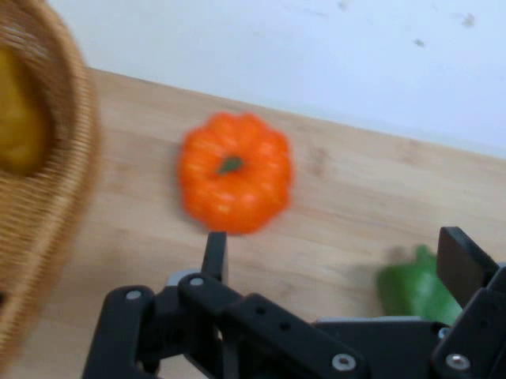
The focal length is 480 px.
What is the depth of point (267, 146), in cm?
30.8
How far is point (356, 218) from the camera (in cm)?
34.2
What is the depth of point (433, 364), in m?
0.09
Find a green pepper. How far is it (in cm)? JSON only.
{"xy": [413, 290], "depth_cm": 26.4}
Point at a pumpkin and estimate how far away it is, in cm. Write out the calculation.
Location: (235, 173)
Endpoints: (235, 114), (235, 234)
Apparent size = 234 - 114 = 120 px
Actual size ≈ 7.9 cm
Depth = focal length · actual size / apparent size = 480 · 7.9 / 120 = 31.6 cm
